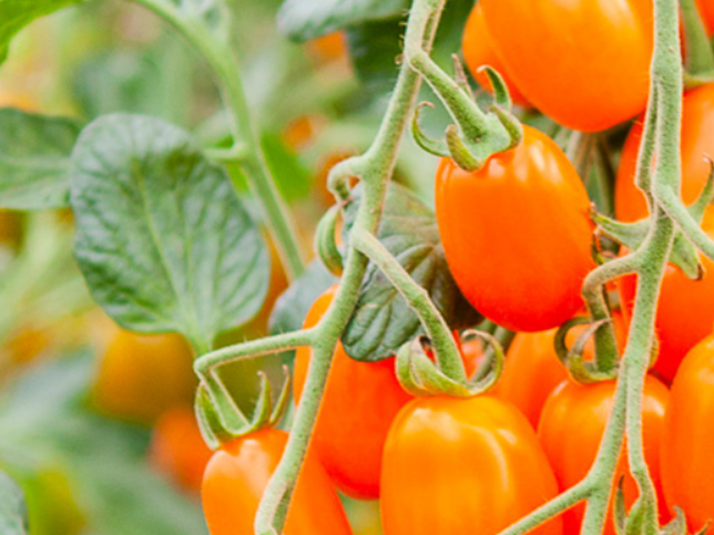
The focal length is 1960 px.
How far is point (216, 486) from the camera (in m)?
0.332
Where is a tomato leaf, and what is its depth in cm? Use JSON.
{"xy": [163, 230], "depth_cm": 39.9}
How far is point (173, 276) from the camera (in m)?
0.402
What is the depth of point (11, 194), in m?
0.429
